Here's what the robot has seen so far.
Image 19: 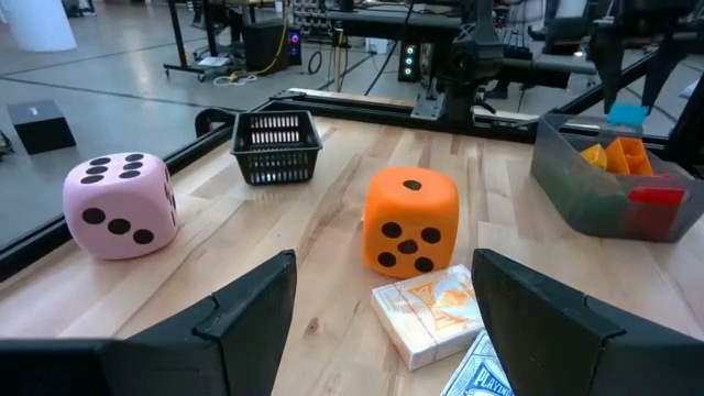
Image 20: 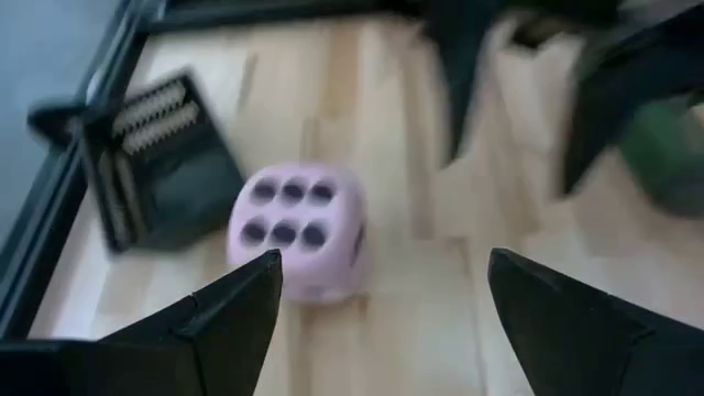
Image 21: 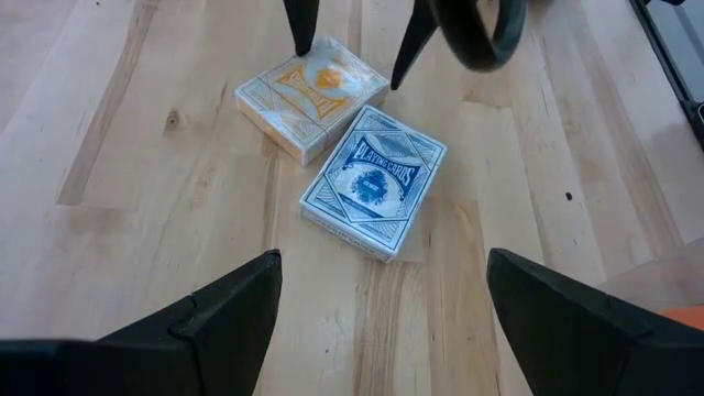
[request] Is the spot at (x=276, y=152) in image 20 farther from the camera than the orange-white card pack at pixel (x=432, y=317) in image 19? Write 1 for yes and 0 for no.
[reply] 1
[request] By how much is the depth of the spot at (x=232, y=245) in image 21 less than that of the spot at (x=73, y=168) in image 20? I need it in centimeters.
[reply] 13.3cm.
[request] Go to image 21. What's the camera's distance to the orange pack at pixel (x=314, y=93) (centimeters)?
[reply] 24.6cm.
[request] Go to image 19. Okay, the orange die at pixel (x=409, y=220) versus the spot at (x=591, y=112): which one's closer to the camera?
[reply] The orange die at pixel (x=409, y=220).
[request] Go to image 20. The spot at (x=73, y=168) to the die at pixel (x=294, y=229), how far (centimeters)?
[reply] 27.1cm.
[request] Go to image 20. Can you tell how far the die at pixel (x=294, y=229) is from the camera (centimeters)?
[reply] 21.9cm.
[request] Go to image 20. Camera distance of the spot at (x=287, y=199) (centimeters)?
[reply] 22.9cm.
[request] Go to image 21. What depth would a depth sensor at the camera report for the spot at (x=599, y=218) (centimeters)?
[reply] 26.8cm.
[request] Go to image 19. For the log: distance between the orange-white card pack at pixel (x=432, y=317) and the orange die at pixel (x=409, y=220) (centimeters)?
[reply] 7.8cm.
